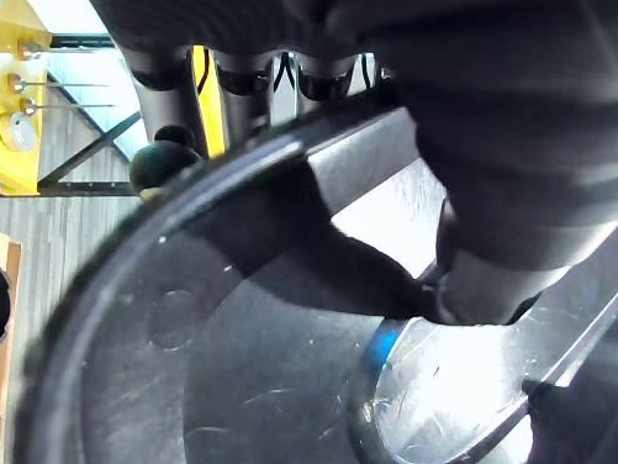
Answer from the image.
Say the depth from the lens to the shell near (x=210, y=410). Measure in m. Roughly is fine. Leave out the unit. 0.12
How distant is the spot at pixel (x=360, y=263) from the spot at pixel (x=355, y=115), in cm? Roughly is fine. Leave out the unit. 5
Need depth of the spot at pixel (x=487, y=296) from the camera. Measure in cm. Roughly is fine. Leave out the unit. 9
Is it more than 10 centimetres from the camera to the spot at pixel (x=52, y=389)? Nope
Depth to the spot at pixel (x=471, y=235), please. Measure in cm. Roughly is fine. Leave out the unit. 8
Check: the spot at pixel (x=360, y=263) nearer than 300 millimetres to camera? Yep
